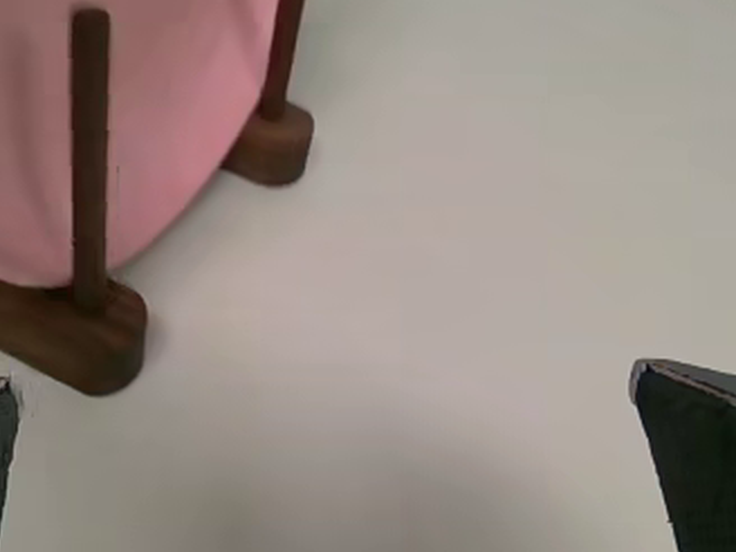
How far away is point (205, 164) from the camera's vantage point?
10.63 inches

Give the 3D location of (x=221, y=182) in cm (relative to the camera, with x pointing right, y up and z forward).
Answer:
(-4.9, 3.1, 29.6)

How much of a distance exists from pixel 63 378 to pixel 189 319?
0.140 ft

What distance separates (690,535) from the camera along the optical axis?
93mm

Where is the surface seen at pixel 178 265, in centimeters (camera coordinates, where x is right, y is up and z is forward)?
(-5.7, 0.3, 26.3)

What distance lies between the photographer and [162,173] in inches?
10.04

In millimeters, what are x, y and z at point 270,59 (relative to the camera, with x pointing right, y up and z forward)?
(-30, 67, 278)

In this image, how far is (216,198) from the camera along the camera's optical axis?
11.40 inches

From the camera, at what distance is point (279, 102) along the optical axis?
0.933ft

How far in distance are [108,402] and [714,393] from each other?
0.17 metres

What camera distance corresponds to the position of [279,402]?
23.2 centimetres

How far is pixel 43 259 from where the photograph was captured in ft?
0.67

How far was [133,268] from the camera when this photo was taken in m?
0.26

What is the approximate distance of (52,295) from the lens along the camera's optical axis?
217 mm

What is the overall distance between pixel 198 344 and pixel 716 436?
17.3 centimetres
